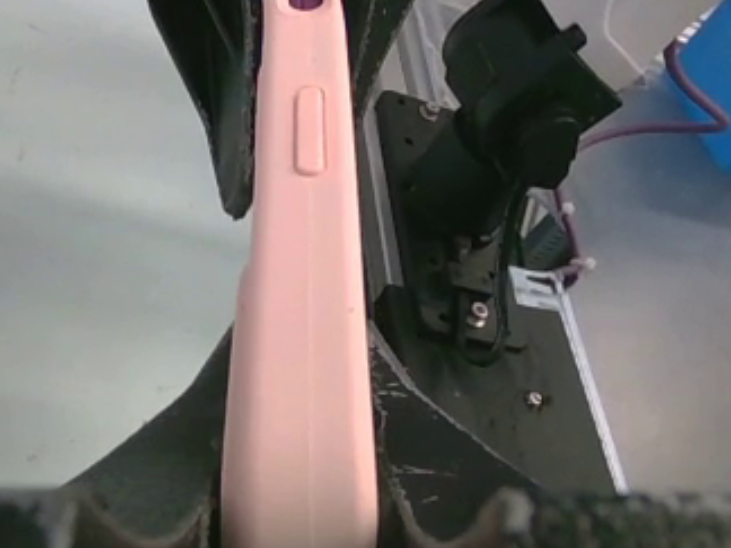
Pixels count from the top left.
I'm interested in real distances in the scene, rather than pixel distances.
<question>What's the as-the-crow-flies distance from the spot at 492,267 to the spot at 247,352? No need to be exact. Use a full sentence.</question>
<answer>The real-world distance between the spot at 492,267 and the spot at 247,352 is approximately 17 inches.</answer>
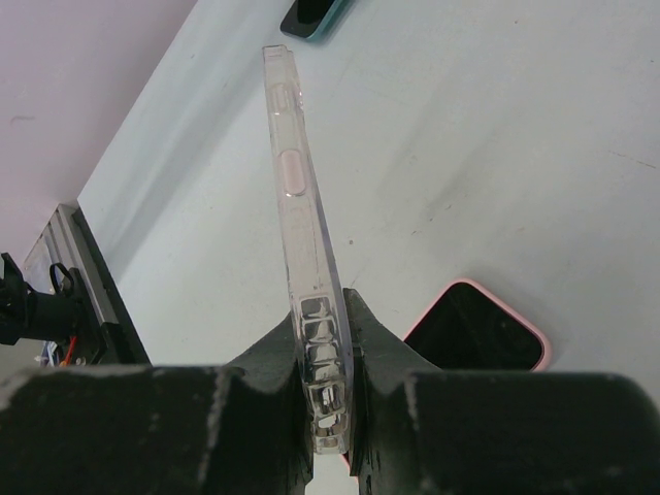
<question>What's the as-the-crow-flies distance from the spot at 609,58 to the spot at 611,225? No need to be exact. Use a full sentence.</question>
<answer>The real-world distance between the spot at 609,58 and the spot at 611,225 is approximately 5 inches.</answer>
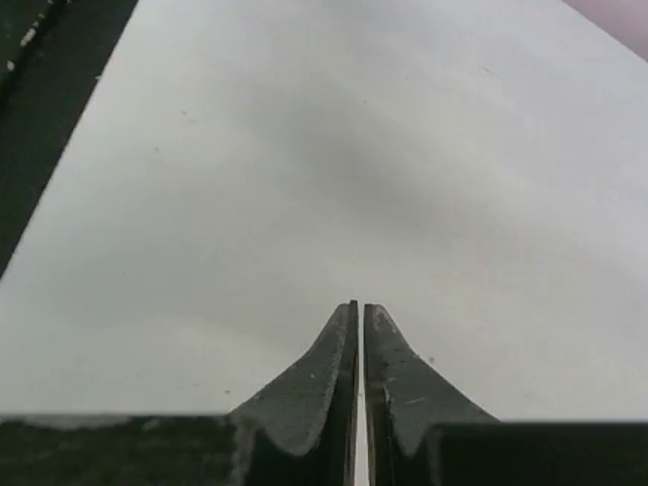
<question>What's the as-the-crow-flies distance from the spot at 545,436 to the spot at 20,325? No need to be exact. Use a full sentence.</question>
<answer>The real-world distance between the spot at 545,436 and the spot at 20,325 is approximately 11 inches.</answer>
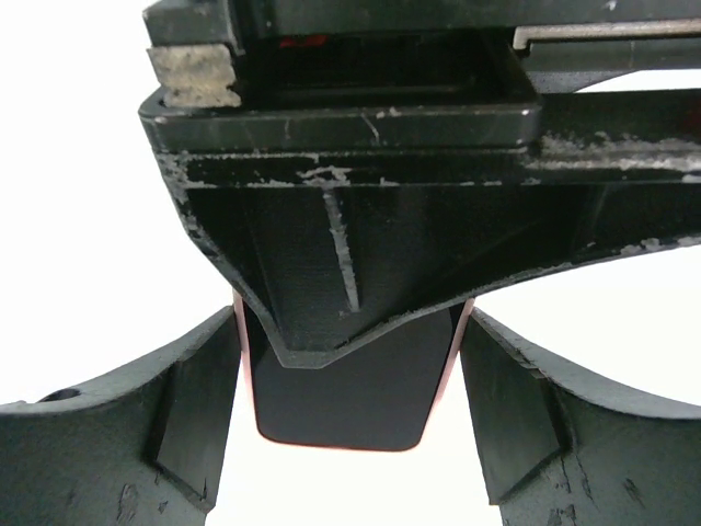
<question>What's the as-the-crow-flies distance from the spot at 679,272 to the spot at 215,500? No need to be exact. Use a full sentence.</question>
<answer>The real-world distance between the spot at 679,272 and the spot at 215,500 is approximately 21 inches.</answer>
